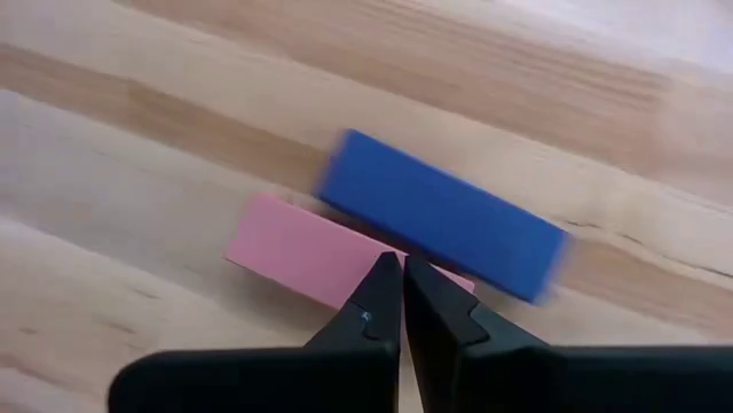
depth to the blue block located at column 441, row 215 = 105 mm.
the pink block located at column 300, row 255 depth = 105 mm.
nearest pick (pixel column 487, row 318, pixel column 365, row 22) = Pixel column 487, row 318.
estimated depth of pixel column 75, row 302 = 119 mm.
pixel column 107, row 202 depth from viewpoint = 120 mm.
